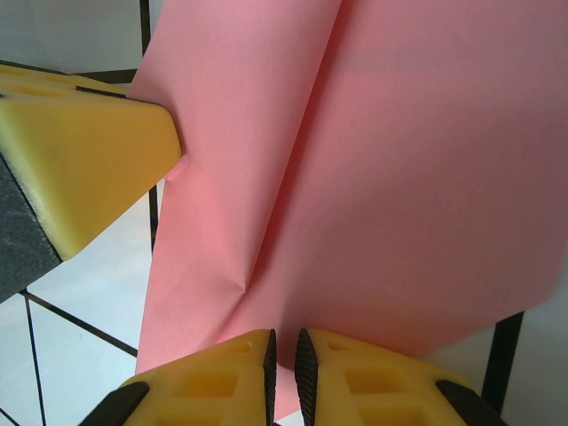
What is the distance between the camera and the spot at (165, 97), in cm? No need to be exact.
9
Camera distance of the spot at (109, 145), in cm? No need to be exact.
8
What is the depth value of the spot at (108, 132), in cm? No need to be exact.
8
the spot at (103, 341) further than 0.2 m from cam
No
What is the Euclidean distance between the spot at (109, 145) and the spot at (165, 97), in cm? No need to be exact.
2
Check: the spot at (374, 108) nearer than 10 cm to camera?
Yes
